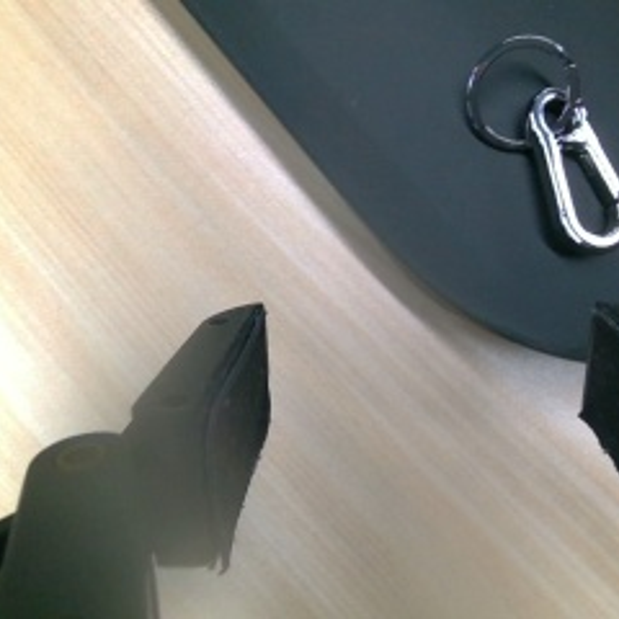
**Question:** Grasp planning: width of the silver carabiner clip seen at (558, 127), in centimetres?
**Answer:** 2.0

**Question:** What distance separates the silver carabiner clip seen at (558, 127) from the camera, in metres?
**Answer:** 0.161

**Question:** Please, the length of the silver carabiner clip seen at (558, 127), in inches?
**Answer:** 1.9

